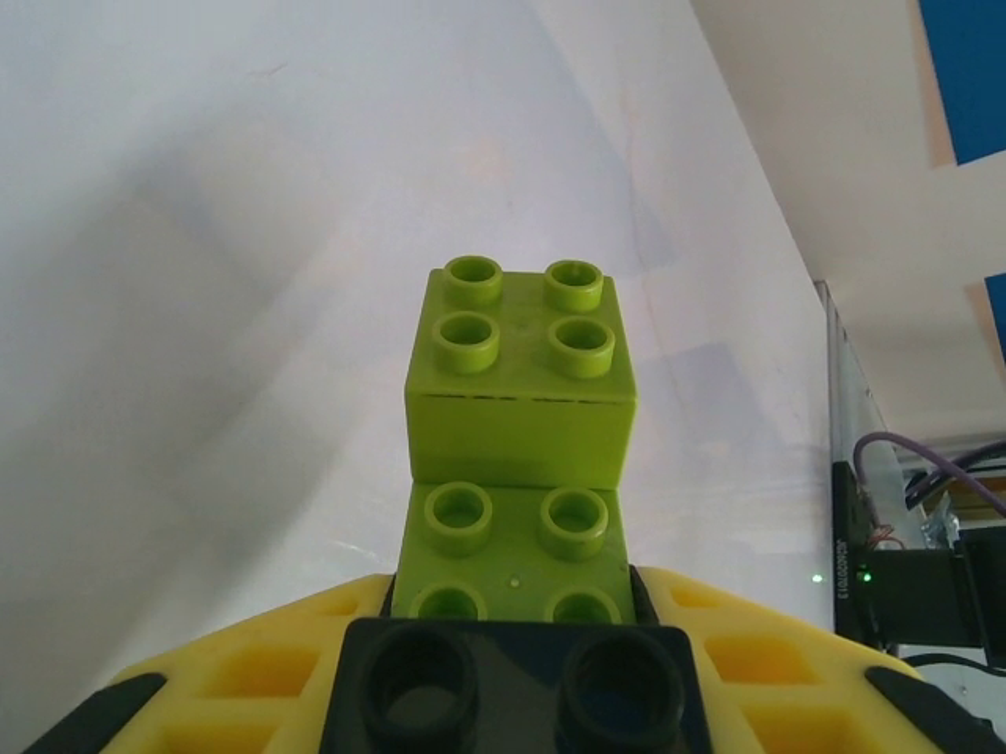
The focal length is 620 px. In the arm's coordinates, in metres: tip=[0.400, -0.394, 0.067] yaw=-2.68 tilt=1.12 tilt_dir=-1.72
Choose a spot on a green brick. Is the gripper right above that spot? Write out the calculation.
Green brick: pixel (519, 385)
Where the gripper would land: (514, 606)
Gap right in the image ≈ -0.017 m
Gap up in the image ≈ 0.027 m
Image right, in the arm's axes = (cos(yaw), sin(yaw)) = (cos(-2.68), sin(-2.68)) = (-0.895, -0.445)
Image up, in the arm's axes = (-sin(yaw), cos(yaw)) = (0.445, -0.895)
Move = gap right × image right + gap up × image up = -0.017 × (-0.895, -0.445) + 0.027 × (0.445, -0.895) = (0.027, -0.017) m
Goal = tip + move = (0.400, -0.394) + (0.027, -0.017) = (0.427, -0.411) m
Distance to move = √(0.027² + (-0.017)²) = 0.032 m
Lined up (within 0.02 m)? 0.032 ≥ 0.02, so no
